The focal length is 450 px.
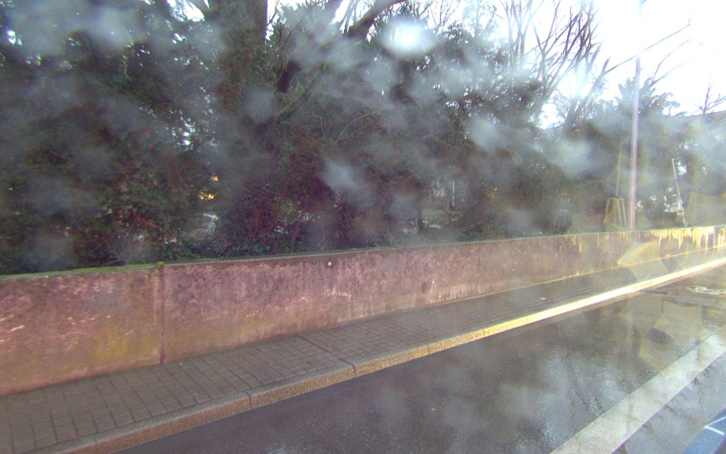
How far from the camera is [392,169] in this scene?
23.1 feet

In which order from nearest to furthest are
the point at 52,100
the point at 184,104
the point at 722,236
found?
the point at 52,100 < the point at 184,104 < the point at 722,236

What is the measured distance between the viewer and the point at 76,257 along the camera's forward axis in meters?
5.01

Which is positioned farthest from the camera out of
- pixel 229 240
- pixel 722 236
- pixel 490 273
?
pixel 722 236

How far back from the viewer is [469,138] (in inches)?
353

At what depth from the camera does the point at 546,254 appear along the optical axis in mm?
8200

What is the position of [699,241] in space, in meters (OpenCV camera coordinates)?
(11.18, 0.47, 14.88)

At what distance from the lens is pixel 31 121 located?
15.5ft

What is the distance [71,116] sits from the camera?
4.88 meters

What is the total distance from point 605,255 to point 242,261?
7.96 metres

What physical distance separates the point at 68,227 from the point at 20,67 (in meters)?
1.75

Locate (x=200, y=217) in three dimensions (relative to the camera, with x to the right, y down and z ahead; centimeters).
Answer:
(-236, -14, 647)

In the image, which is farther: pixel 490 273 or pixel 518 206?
pixel 518 206

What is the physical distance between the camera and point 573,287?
26.5ft

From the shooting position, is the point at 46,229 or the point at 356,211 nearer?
the point at 46,229

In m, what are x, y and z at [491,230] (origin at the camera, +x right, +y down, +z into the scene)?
(2.66, 0.05, 9.24)

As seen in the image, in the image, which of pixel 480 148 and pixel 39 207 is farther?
pixel 480 148

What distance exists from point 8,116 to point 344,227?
13.8ft

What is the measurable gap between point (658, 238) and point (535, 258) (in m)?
6.52

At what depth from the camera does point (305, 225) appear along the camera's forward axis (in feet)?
24.1

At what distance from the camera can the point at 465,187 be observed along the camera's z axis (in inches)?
362

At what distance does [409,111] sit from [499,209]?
2788 mm

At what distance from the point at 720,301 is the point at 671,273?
259 centimetres
